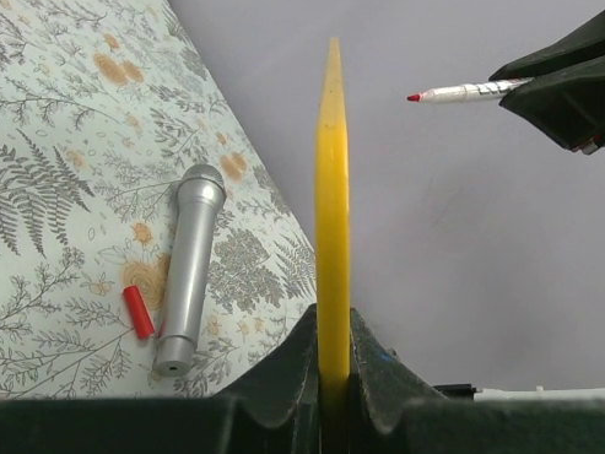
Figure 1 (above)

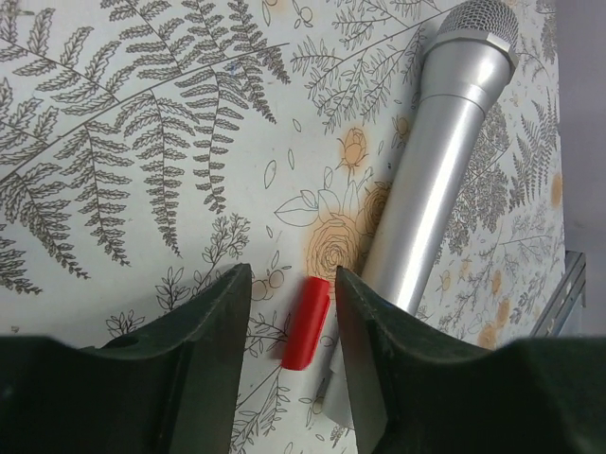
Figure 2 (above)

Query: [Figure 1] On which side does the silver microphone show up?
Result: Left.
